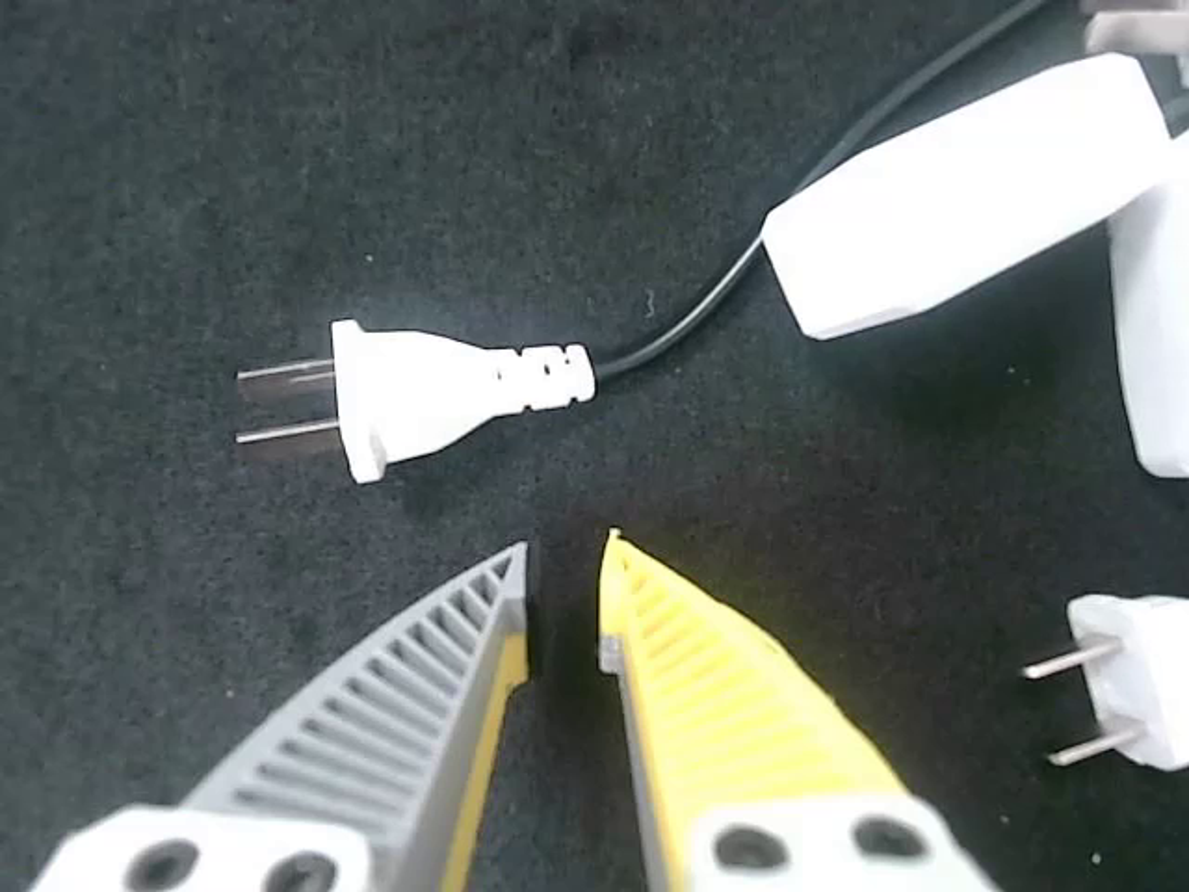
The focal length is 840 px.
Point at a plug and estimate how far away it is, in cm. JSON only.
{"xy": [1134, 640], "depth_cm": 12.1}
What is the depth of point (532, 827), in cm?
13.3
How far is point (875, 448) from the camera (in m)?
0.14
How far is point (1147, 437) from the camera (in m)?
0.12
